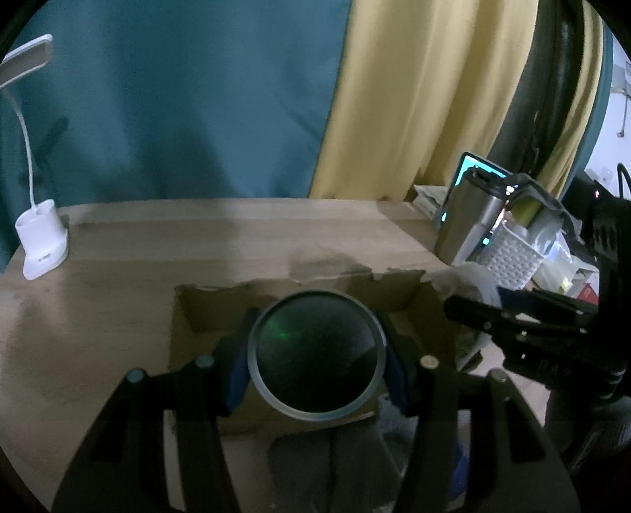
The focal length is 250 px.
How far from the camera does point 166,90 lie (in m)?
0.247

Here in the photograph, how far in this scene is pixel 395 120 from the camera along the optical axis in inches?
14.64

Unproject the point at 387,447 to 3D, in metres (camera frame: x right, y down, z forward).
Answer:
(0.046, 0.123, 0.119)

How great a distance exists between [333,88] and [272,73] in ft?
0.325

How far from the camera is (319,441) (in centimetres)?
13.4

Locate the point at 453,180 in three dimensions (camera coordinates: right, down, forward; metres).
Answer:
(0.292, -0.160, 0.445)

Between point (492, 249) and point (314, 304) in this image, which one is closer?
point (314, 304)

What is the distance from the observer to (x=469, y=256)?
374 millimetres

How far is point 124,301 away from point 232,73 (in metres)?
0.331

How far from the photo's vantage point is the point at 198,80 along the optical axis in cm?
25.5

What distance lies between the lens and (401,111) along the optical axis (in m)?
0.357

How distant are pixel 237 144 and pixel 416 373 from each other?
39.3 cm

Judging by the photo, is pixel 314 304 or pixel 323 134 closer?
pixel 314 304

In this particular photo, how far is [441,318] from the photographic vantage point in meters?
0.238

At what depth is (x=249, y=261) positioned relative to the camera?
1.034 feet

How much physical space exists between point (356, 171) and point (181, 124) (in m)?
0.325

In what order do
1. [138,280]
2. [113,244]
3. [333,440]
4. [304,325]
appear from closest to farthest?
1. [304,325]
2. [333,440]
3. [138,280]
4. [113,244]

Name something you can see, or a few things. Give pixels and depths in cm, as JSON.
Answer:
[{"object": "tin can", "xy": [317, 351], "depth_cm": 8.9}, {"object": "box", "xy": [220, 299], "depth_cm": 20.2}]
